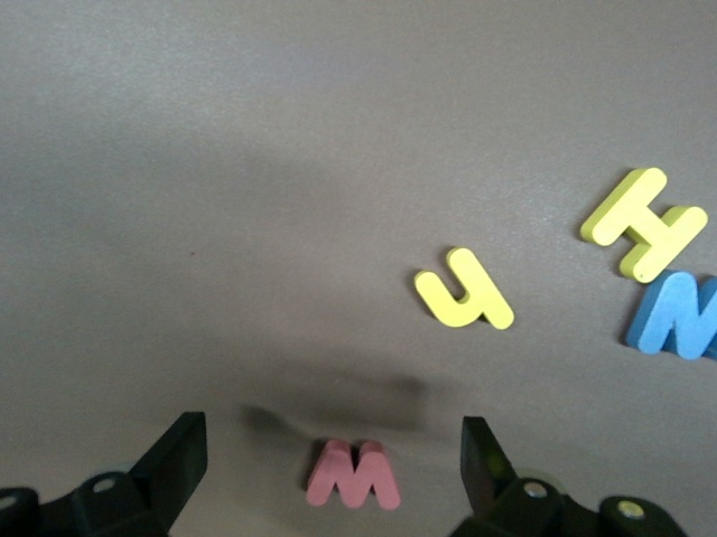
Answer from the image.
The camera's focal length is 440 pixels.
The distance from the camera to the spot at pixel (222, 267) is 15.8cm.
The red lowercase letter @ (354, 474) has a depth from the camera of 16.2cm.
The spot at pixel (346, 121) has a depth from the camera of 15.0cm.
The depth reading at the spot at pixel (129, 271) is 15.8cm.
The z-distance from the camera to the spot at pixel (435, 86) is 14.9cm.
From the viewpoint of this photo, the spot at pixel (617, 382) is 16.4cm away.
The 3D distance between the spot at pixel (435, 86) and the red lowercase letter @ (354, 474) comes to 14.3cm.
